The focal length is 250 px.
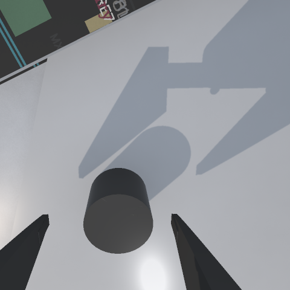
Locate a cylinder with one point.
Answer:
(117, 212)

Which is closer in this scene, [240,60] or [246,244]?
[240,60]

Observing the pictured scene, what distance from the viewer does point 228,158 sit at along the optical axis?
0.622 feet

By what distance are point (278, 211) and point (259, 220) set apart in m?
0.016

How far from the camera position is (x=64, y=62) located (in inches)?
6.15

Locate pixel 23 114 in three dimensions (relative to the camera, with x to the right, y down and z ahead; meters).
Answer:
(-0.085, -0.022, 0.166)

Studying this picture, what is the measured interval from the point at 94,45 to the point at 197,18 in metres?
0.067

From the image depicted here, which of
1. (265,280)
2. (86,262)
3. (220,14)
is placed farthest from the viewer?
(265,280)

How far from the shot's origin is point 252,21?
161mm

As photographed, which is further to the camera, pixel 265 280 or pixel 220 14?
pixel 265 280

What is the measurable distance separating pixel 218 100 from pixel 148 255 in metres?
0.138

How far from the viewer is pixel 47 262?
203 mm

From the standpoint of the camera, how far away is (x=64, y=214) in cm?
19.1

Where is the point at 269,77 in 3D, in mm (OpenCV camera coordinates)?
(84, -46, 173)

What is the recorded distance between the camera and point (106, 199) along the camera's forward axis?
0.146 meters

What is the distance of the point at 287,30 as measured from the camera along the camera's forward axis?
0.542 ft

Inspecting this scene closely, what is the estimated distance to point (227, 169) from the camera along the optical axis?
192 millimetres

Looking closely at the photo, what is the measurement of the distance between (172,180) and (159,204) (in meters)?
0.023
